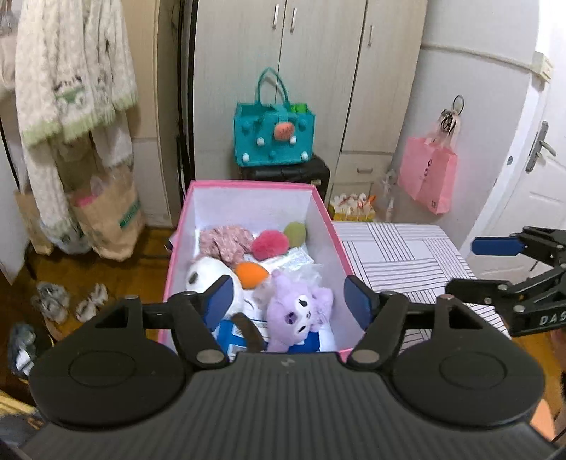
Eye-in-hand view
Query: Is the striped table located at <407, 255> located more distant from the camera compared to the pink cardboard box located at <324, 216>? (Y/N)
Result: Y
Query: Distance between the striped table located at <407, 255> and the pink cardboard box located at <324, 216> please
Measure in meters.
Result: 0.236 meters
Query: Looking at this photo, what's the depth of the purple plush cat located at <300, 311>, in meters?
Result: 0.295 meters
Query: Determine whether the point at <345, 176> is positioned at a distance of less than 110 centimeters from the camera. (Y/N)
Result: N
